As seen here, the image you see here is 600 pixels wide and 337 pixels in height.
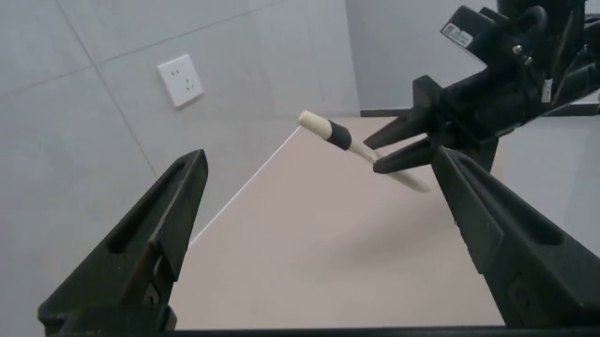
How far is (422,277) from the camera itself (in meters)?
0.45

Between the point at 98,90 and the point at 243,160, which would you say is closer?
the point at 98,90

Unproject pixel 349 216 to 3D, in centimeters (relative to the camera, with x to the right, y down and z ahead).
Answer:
(9.9, 8.4, 60.3)

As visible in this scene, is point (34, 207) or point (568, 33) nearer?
point (568, 33)

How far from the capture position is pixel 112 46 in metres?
0.47

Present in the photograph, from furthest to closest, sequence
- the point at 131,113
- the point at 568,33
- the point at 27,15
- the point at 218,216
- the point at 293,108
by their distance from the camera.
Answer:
1. the point at 293,108
2. the point at 218,216
3. the point at 131,113
4. the point at 27,15
5. the point at 568,33

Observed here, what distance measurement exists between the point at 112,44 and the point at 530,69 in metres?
0.54

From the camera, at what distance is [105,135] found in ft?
1.54

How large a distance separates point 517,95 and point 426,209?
0.33 meters

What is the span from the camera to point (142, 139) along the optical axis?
525mm

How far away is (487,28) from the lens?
251 mm

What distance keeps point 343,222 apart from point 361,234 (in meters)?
0.05

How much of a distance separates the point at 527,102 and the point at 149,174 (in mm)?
550

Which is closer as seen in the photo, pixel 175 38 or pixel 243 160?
pixel 175 38

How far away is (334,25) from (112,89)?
981 millimetres

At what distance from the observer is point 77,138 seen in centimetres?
43.5

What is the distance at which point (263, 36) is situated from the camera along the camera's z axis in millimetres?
809

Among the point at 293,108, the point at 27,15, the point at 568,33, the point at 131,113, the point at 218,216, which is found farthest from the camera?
the point at 293,108

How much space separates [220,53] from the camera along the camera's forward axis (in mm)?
672

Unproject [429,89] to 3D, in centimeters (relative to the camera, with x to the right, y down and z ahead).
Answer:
(13.8, -8.9, 32.0)

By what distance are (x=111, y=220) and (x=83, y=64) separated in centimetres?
24.0

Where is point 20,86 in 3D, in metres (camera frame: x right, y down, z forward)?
(-0.347, -0.109, 0.374)

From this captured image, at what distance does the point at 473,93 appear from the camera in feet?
0.95
